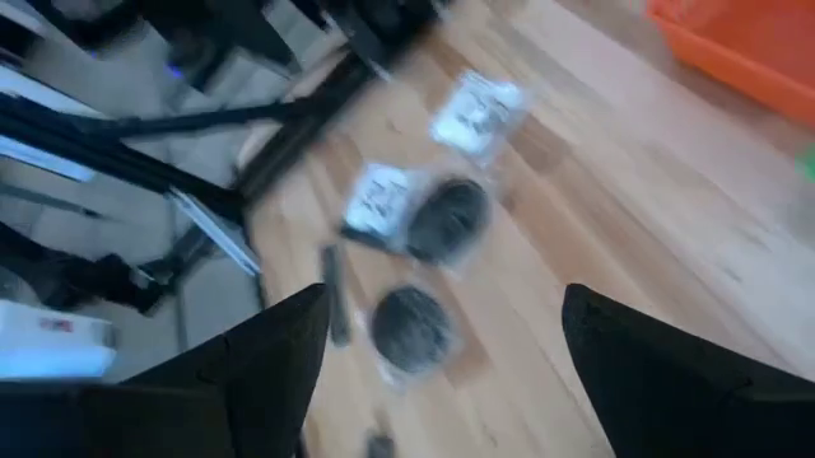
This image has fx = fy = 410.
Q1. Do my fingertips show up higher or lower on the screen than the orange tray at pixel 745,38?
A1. lower

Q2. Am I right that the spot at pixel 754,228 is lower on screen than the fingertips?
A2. no

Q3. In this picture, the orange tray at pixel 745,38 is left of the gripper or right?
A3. right

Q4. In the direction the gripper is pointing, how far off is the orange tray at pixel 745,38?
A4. about 0.26 meters

